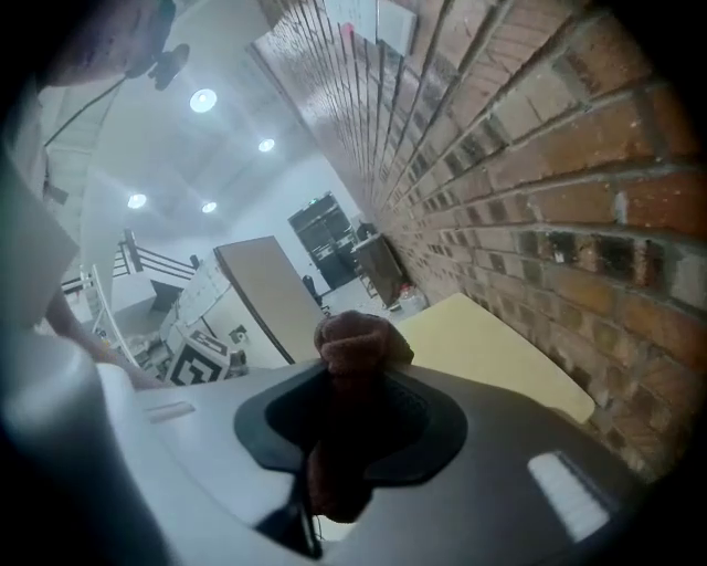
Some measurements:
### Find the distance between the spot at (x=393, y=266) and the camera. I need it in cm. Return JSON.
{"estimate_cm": 210.6}

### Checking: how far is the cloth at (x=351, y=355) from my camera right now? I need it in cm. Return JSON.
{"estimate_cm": 8.4}

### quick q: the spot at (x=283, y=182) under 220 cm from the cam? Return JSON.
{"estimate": false}

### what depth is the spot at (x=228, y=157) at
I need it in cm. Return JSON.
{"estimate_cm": 368.2}

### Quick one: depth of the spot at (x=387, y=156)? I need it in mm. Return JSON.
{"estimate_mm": 568}

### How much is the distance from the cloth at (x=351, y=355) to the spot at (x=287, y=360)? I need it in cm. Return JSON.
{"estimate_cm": 184.4}

